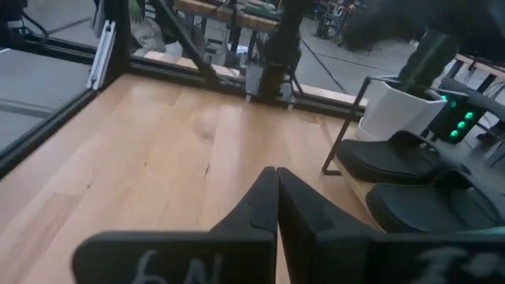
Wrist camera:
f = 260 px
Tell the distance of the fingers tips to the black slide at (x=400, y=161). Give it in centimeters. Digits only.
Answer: 37.1
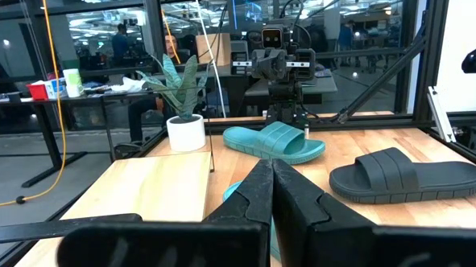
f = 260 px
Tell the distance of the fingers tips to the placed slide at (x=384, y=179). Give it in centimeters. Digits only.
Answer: 35.7
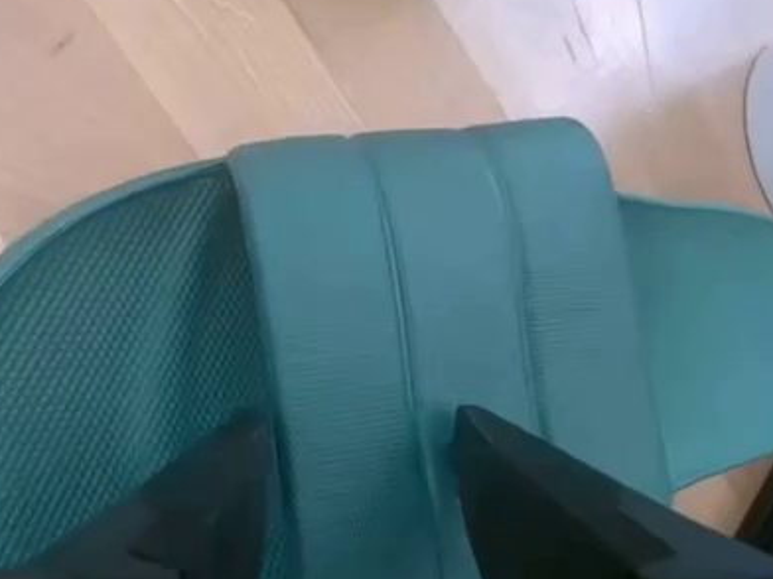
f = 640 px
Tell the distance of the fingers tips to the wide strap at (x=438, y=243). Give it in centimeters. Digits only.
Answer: 3.4
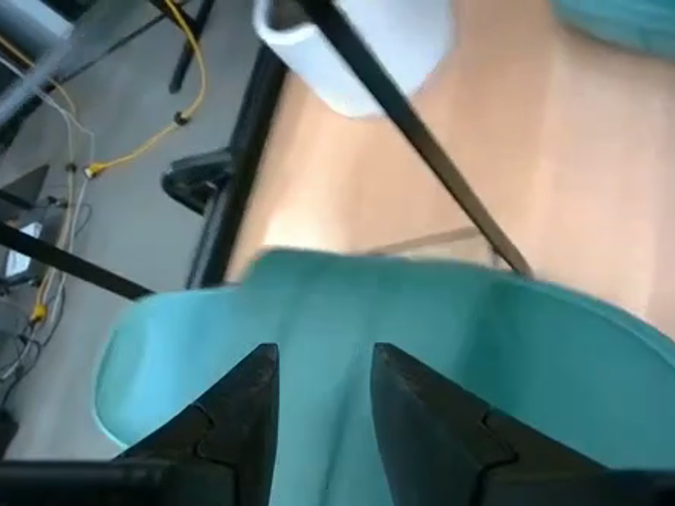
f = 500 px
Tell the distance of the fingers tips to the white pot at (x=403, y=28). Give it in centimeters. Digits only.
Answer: 23.4
